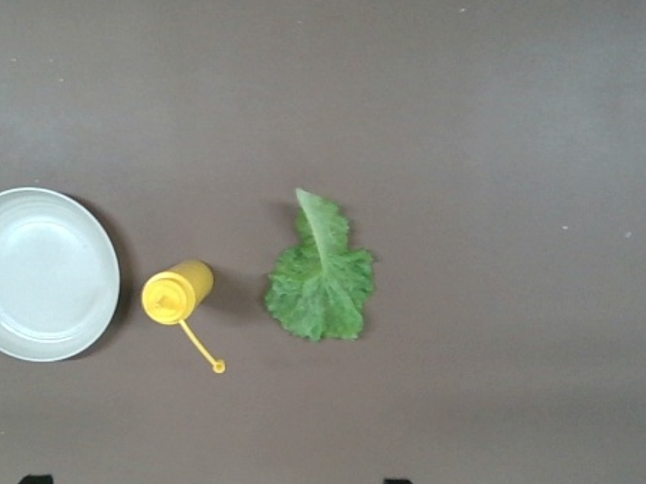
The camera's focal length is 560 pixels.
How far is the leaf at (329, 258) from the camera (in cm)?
62.1
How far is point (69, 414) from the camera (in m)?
0.68
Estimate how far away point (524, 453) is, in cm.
63.3
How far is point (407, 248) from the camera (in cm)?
61.0
